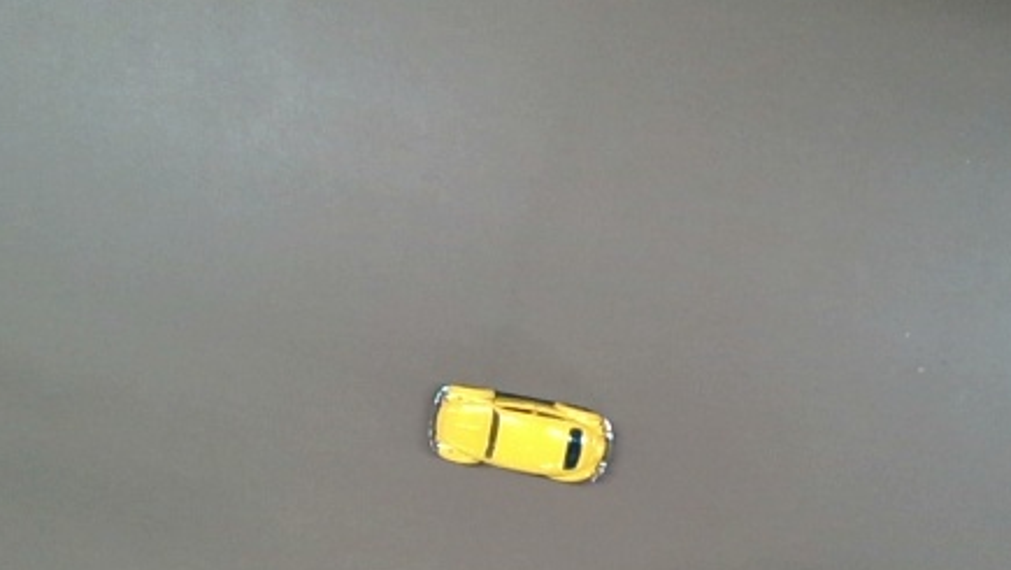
(1) check: width of the yellow beetle car seen at column 479, row 424 < 2.9 inches? (Y/N)
Solution: Y.
(2) What would a ruler say the yellow beetle car seen at column 479, row 424 is, lengthwise?
Solution: 4.3 inches.
(3) Tell me the distance from the camera to the yellow beetle car seen at column 479, row 424.
Solution: 21.5 inches.
